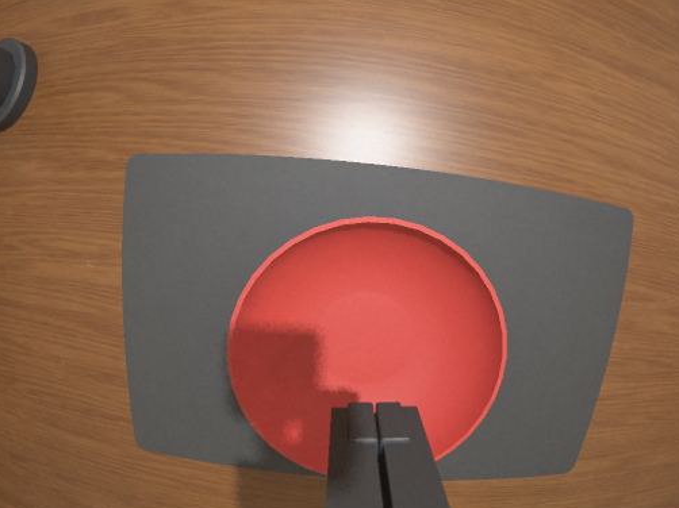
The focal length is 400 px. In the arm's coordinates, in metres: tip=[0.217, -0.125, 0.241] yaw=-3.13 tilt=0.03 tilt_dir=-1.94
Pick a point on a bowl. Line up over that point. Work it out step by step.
Bowl: pixel (365, 335)
Going straight down, the gripper lands at: (355, 315)
Offset right in the image ≈ 0.008 m
Offset up in the image ≈ -0.016 m
Image right, in the arm's axes = (cos(yaw), sin(yaw)) = (cos(-3.13), sin(-3.13)) = (-1.000, -0.012)
Image up, in the arm's axes = (-sin(yaw), cos(yaw)) = (0.012, -1.000)
Move = offset right · image right + offset up · image up = 0.008 · (-1.000, -0.012) + (-0.016) · (0.012, -1.000) = (-0.008, 0.016) m
Target = tip + move = (0.217, -0.125) + (-0.008, 0.016) = (0.209, -0.109) m
Distance to move = √((-0.008)² + 0.016²) = 0.018 m
Already lined up (within 0.02 m)? 0.018 < 0.02, so yes
